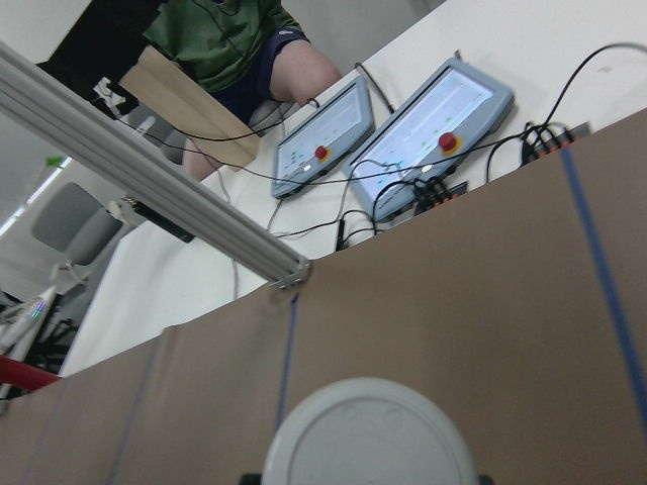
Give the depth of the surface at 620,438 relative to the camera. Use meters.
Somewhere near 0.348 meters.
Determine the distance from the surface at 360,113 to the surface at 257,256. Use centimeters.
My estimate is 49.4 centimeters.
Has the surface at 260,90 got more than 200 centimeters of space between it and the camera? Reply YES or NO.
NO
